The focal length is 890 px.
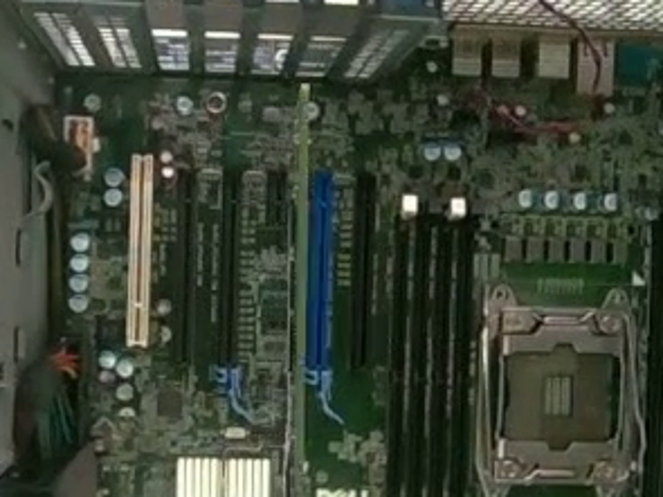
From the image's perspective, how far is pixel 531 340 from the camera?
42.0cm

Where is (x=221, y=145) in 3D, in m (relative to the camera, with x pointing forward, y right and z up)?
(0.411, -0.052, 0.048)

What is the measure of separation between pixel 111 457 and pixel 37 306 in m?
0.08

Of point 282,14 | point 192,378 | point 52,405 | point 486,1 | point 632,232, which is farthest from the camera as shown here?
point 632,232

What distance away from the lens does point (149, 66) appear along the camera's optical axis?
392 mm

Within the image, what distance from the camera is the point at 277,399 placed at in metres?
0.41

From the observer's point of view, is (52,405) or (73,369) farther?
(73,369)

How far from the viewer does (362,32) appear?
0.33 meters

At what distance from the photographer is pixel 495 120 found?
1.403 feet

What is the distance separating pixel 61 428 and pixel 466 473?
187 mm

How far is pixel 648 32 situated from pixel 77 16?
0.24 m

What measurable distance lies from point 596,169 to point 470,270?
0.259 feet

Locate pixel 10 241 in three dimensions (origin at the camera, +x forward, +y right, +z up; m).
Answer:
(0.326, -0.121, 0.003)

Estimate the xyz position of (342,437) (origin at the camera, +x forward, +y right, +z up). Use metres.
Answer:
(0.414, 0.005, -0.089)

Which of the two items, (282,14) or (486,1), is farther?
(486,1)

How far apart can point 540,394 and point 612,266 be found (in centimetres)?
7.1

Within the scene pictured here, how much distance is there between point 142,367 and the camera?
40.3cm

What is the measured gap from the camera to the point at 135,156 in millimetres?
391

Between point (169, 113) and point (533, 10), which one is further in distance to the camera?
point (169, 113)

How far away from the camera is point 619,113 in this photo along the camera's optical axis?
437 millimetres

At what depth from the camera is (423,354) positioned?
1.375 ft

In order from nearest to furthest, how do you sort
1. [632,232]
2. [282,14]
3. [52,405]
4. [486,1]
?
1. [282,14]
2. [52,405]
3. [486,1]
4. [632,232]

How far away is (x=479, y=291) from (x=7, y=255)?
217mm
